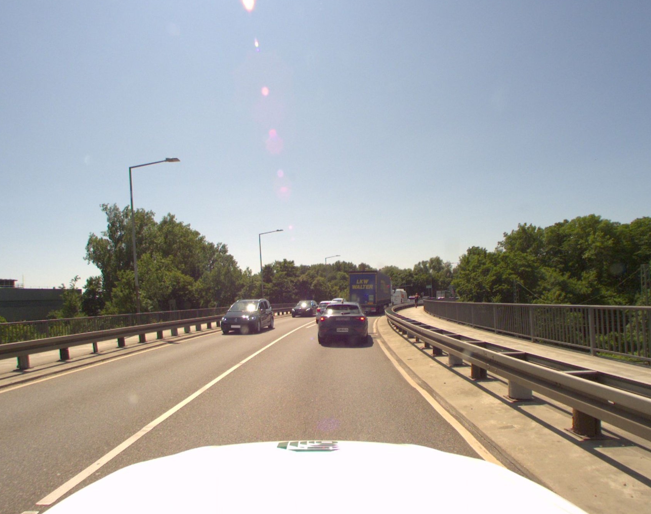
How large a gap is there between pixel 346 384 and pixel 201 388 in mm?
2610

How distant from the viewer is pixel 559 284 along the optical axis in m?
65.6

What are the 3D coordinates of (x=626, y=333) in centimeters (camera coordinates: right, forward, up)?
(526, 681, -136)

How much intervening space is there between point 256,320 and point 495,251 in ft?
227

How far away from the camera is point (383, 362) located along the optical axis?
866 centimetres

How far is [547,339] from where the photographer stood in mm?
9227

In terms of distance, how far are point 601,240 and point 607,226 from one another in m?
6.09

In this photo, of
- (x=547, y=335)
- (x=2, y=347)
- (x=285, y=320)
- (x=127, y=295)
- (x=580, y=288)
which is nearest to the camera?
(x=2, y=347)

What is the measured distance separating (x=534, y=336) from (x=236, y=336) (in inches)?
450

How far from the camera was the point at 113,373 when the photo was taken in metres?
8.00

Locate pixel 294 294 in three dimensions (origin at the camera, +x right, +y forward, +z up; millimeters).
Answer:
(-5446, 61394, -6278)

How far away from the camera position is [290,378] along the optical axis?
7.20 meters

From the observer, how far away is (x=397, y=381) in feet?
22.4

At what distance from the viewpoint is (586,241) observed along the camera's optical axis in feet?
248

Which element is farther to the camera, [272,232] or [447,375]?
[272,232]

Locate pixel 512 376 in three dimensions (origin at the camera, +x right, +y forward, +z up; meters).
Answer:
(2.20, 4.45, -1.41)

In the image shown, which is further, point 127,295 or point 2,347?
point 127,295

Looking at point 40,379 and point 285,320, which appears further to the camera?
point 285,320

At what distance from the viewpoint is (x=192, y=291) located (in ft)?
229

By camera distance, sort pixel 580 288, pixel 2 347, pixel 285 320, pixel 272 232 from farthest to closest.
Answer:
pixel 580 288 → pixel 272 232 → pixel 285 320 → pixel 2 347

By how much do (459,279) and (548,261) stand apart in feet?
67.9

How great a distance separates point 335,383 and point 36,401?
501cm

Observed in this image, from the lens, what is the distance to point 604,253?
253 ft
